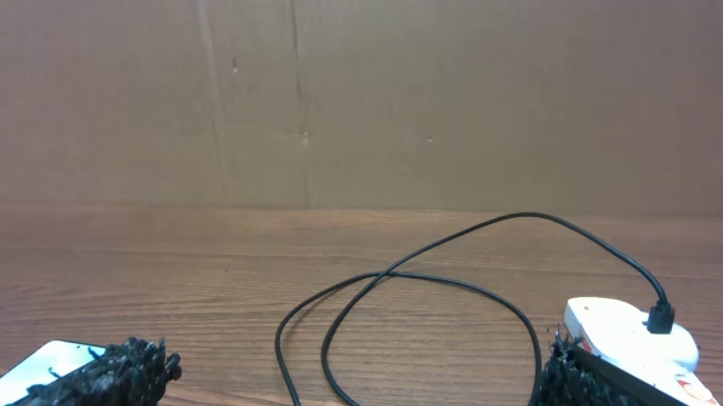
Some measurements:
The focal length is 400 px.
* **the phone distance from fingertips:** 385 millimeters.
